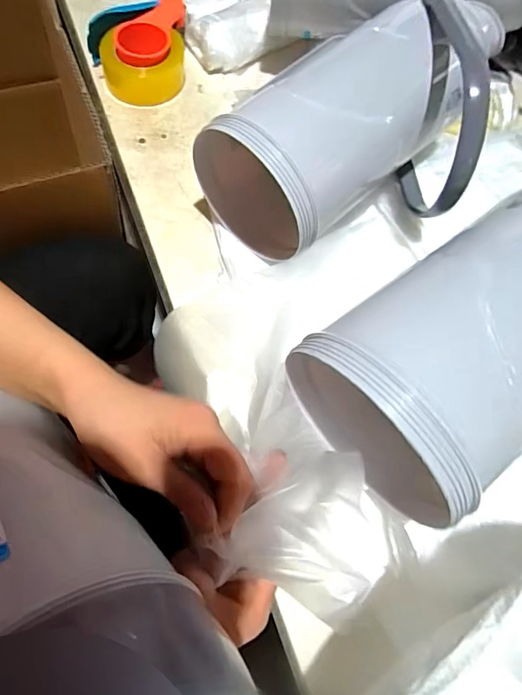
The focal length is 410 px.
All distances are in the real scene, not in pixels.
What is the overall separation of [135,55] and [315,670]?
0.728 m

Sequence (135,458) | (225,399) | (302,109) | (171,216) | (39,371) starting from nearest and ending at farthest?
(135,458), (39,371), (225,399), (302,109), (171,216)

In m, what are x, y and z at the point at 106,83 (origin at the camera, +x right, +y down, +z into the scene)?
(-0.245, -0.402, 0.556)

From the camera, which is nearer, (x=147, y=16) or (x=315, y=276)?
(x=315, y=276)

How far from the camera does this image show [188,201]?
1.704 ft

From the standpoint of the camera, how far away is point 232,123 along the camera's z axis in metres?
0.367

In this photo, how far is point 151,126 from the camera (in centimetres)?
54.9

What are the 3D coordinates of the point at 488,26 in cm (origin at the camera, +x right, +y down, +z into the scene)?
(24.1, -36.9, 50.6)

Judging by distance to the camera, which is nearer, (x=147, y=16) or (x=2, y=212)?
(x=2, y=212)

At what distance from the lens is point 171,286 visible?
47.2cm

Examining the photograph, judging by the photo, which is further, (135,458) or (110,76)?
(110,76)

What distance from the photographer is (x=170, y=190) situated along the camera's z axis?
1.713 ft

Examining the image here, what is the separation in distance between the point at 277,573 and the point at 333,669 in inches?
8.55

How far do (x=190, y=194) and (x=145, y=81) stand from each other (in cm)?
19.0

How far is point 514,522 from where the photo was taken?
0.407 m

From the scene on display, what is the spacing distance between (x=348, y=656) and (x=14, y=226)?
536 mm

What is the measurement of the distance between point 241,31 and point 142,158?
0.849 ft

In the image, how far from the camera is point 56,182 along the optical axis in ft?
1.309

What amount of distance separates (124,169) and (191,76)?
211 millimetres

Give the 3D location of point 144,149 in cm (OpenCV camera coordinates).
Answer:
(-17.4, -27.9, 53.3)

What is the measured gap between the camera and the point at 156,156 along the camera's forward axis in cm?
53.3

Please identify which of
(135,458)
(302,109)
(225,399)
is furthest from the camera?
(302,109)

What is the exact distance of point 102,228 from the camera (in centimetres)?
45.8
